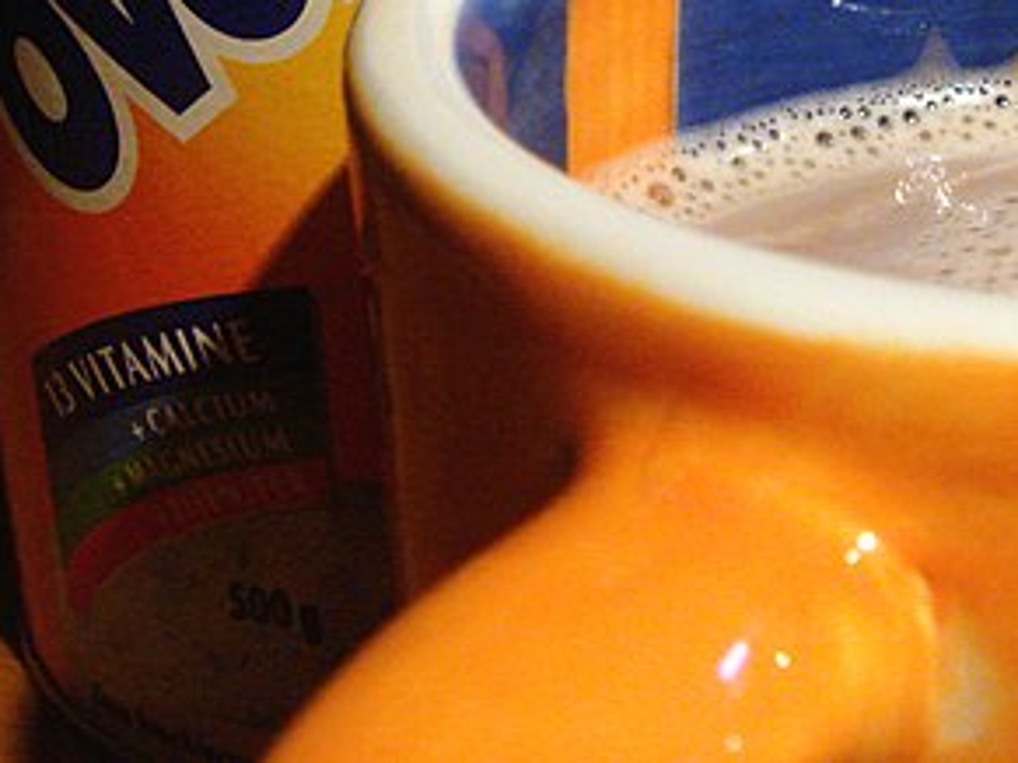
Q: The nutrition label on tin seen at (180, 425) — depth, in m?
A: 0.234 m
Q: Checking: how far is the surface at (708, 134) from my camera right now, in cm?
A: 21.4 cm
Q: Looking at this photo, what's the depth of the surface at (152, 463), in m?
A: 0.237 m
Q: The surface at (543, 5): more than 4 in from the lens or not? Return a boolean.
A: true
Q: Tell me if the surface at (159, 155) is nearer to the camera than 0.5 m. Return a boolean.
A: true
